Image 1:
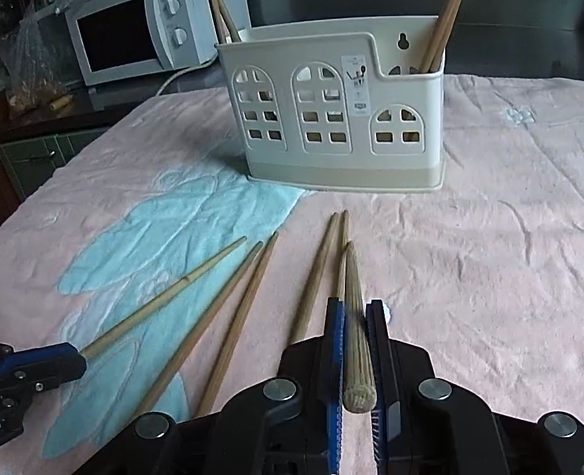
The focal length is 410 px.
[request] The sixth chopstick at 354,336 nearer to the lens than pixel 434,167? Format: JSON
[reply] {"answer": true}
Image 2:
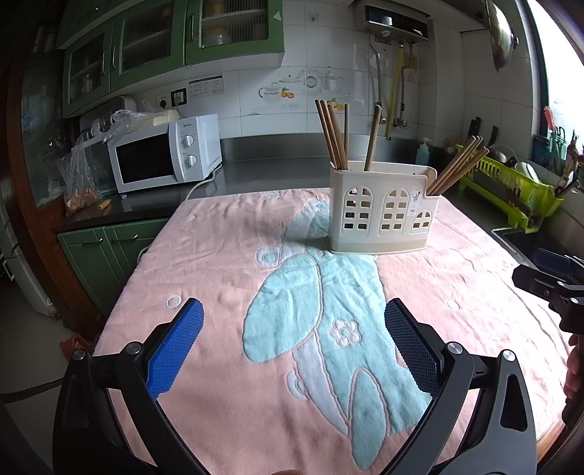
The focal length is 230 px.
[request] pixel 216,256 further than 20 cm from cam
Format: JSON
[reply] {"answer": true}
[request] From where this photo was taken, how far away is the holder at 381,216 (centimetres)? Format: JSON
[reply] {"answer_cm": 33.4}
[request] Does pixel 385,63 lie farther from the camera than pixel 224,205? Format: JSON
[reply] {"answer": true}
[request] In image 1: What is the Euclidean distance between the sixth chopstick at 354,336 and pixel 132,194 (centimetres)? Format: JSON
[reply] {"answer_cm": 40.0}
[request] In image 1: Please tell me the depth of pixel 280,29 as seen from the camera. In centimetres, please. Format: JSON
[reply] {"answer_cm": 35.5}
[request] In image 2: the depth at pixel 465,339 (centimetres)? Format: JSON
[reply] {"answer_cm": 20.7}
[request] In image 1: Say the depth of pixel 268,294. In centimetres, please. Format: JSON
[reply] {"answer_cm": 29.2}
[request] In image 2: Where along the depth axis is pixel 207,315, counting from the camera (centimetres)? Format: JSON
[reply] {"answer_cm": 26.7}
